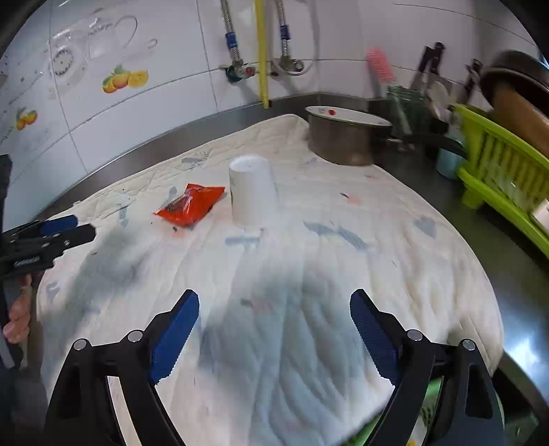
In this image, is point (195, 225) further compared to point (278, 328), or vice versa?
point (195, 225)

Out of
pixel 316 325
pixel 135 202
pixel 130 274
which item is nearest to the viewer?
pixel 316 325

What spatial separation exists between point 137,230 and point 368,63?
63.3 centimetres

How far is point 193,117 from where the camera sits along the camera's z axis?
0.42 m

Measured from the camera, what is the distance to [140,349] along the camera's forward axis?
2.30 inches

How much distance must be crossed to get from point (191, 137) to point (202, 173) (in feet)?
0.27

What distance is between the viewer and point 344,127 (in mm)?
358

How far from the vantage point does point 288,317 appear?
0.632 ft

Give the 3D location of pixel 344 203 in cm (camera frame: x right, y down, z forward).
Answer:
(10.5, -3.0, 31.3)

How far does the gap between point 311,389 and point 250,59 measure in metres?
0.58

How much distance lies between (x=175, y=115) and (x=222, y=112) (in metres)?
0.11

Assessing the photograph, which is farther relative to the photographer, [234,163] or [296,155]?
[296,155]

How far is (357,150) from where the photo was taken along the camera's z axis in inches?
14.91

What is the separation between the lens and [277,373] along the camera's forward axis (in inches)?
5.99

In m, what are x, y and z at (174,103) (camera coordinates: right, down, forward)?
(-0.210, -0.258, 0.374)

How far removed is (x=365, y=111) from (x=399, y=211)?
0.31m

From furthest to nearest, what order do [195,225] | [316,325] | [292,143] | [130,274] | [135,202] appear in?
[292,143] → [135,202] → [195,225] → [130,274] → [316,325]

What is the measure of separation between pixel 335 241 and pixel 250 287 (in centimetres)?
11.6

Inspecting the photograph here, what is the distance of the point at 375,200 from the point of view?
0.31m

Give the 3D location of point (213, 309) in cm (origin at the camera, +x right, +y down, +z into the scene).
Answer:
(-6.3, 9.0, 20.7)

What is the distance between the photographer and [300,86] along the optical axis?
52.3cm

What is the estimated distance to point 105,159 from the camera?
33.8cm

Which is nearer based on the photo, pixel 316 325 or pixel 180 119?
pixel 316 325
